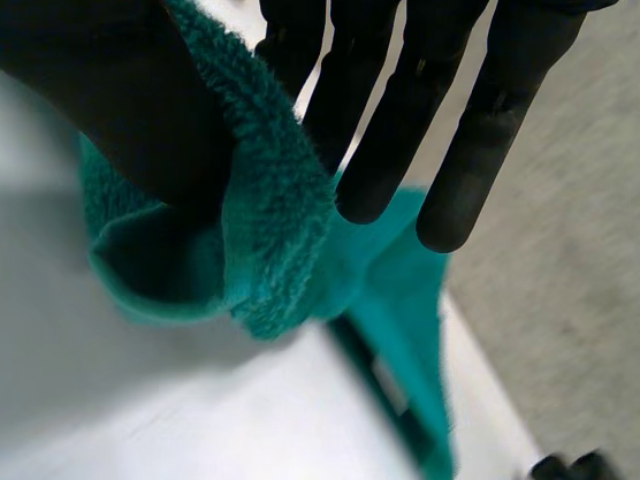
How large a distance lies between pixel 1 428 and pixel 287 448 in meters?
0.106

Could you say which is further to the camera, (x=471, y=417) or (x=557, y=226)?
(x=557, y=226)

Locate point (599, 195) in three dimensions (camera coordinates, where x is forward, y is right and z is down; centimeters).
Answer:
(54.1, 32.7, -5.3)

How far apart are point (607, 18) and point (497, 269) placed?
31.7 centimetres

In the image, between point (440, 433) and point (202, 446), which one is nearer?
point (202, 446)

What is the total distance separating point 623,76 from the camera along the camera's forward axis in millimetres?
526

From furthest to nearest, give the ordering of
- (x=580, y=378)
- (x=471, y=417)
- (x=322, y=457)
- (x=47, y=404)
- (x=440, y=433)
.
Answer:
(x=580, y=378) > (x=471, y=417) > (x=440, y=433) > (x=322, y=457) > (x=47, y=404)

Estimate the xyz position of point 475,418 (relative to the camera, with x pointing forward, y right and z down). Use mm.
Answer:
(437, 148, 170)

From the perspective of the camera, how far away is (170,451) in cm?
13.7

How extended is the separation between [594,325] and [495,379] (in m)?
0.133

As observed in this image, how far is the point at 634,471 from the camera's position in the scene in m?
0.539

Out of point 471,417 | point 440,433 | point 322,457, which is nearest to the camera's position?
point 322,457

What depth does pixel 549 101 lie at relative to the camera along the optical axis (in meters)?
0.557

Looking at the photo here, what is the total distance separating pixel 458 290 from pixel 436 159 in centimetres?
17.8

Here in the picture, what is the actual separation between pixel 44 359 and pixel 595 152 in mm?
595

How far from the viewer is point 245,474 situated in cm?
15.6

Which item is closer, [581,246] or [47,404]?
[47,404]

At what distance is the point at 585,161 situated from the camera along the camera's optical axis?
54.5 cm

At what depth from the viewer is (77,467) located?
112 millimetres

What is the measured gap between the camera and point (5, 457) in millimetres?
101

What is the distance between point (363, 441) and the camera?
0.230m

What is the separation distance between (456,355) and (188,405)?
398 mm

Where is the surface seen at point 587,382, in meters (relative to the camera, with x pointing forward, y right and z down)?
(0.555, 0.321, 0.172)
